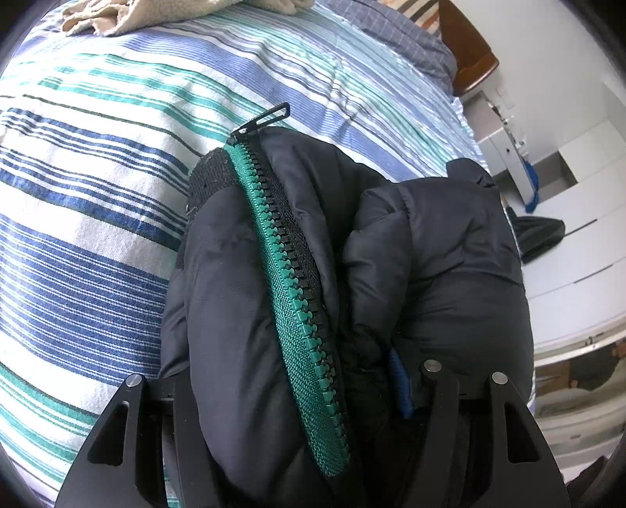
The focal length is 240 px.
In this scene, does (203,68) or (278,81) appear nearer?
(203,68)

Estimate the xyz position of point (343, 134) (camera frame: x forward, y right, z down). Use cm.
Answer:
(22.9, 3.4, -13.3)

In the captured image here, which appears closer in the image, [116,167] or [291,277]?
[291,277]

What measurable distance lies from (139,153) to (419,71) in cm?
134.9

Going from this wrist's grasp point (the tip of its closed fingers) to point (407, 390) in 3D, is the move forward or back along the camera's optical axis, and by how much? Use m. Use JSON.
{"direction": "back", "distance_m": 0.063}

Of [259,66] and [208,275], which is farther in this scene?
[259,66]

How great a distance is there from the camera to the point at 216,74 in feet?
0.541

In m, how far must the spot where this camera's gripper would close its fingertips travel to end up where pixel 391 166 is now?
0.217

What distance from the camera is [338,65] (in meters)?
0.335

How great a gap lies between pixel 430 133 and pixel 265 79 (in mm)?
428

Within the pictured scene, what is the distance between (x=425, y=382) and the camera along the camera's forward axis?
0.222 feet

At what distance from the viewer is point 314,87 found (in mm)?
244

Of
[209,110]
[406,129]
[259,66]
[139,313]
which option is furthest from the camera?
[406,129]

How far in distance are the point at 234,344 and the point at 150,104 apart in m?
0.173

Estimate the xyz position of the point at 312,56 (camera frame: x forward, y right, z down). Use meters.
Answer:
(0.296, 0.003, -0.338)

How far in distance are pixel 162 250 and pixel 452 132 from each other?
909mm

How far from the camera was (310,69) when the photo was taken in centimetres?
26.5

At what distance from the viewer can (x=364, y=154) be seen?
236 mm

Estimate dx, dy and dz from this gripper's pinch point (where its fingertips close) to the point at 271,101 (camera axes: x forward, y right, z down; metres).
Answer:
(0.059, -0.036, -0.183)

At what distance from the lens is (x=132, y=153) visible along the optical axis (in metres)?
0.100

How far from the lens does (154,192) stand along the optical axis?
102mm

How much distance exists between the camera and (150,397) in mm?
61

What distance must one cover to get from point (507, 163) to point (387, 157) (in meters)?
1.907

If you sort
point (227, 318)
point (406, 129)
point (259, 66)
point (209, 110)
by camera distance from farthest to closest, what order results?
point (406, 129), point (259, 66), point (209, 110), point (227, 318)

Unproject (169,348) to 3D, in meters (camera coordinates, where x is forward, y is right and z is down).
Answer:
(0.078, -0.055, 0.034)

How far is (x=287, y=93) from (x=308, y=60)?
15.5cm

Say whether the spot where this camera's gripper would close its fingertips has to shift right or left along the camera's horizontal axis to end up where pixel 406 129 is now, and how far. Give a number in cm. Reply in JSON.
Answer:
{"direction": "right", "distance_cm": 16.8}
